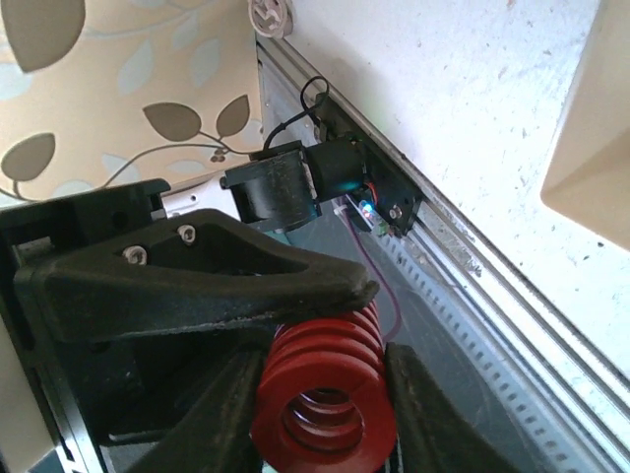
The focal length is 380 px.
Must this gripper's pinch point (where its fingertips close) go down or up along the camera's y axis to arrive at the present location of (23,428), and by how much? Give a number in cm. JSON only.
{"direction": "down", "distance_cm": 2.6}

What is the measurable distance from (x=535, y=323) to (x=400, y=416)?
0.28 m

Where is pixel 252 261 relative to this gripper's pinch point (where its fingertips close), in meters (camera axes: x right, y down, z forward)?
(-0.020, -0.024, 0.029)

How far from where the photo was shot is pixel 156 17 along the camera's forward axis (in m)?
0.53

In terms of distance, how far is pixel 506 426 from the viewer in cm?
36.6

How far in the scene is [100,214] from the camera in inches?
4.96

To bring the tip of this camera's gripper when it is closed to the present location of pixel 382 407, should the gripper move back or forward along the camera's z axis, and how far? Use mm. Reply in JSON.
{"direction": "back", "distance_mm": 19}

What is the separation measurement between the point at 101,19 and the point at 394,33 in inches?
15.99

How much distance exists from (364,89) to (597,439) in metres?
0.35

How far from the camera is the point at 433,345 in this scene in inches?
17.25

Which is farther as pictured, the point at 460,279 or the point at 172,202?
the point at 172,202

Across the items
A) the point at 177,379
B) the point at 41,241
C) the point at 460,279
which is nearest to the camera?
the point at 41,241

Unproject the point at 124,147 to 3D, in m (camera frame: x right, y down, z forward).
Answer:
(-0.316, -0.147, 0.640)

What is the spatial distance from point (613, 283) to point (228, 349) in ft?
0.75

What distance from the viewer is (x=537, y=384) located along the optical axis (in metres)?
0.31

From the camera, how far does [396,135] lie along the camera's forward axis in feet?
1.21

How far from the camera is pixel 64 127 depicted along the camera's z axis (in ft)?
1.87

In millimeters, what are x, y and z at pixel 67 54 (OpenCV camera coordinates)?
(-329, -242, 507)

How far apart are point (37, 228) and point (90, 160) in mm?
598

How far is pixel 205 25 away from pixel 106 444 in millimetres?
593

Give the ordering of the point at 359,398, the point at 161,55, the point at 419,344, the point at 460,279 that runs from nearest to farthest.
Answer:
the point at 359,398, the point at 460,279, the point at 419,344, the point at 161,55

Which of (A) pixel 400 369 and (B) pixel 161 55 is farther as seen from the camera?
(B) pixel 161 55

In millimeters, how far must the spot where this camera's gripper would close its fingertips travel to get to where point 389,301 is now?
420

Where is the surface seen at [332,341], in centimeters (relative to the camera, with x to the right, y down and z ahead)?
(0.4, 2.3, 8.2)

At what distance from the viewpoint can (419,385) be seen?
0.07m

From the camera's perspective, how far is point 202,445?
0.189ft

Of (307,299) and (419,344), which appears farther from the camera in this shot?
(419,344)
